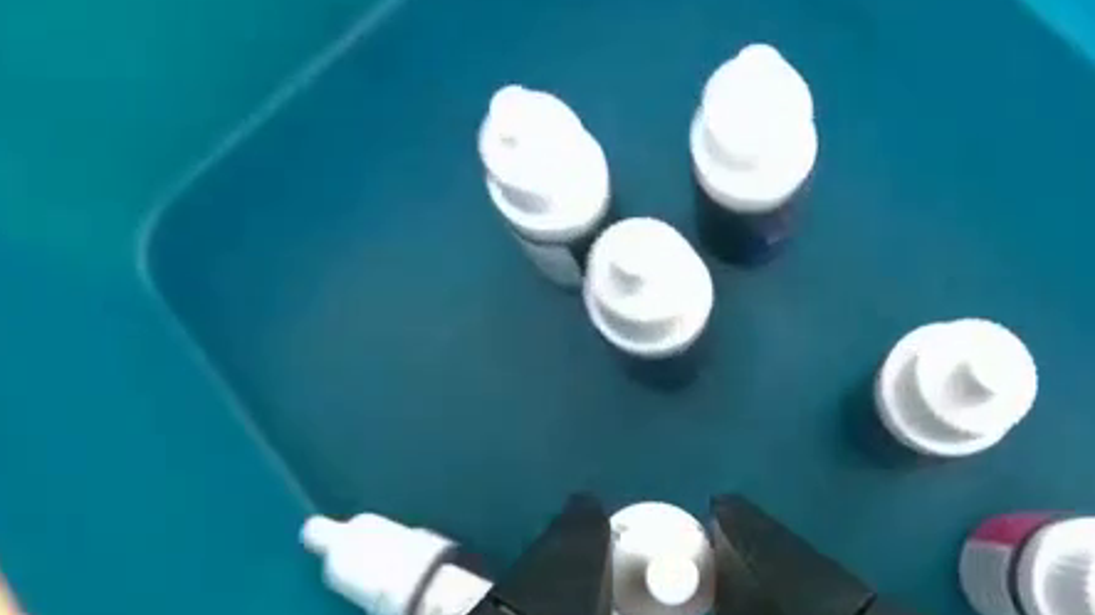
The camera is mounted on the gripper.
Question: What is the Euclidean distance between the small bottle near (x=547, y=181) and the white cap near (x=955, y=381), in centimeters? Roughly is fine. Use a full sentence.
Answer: In the real scene, the small bottle near (x=547, y=181) and the white cap near (x=955, y=381) are separated by 6 cm, point to point.

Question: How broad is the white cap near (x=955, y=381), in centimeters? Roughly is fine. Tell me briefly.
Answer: Width-wise, the white cap near (x=955, y=381) comes in at 2 cm.

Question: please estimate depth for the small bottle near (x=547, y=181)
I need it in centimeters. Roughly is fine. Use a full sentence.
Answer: Relative to the camera, the small bottle near (x=547, y=181) sits at a depth of 11 cm.

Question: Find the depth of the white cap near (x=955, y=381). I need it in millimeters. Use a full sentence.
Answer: The white cap near (x=955, y=381) lies at roughly 101 mm from the camera.

